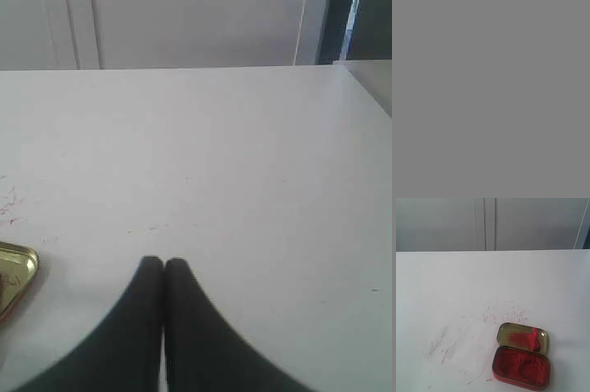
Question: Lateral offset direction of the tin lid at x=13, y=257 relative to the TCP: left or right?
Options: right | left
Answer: left

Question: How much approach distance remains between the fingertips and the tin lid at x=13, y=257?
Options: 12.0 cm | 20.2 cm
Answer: 20.2 cm

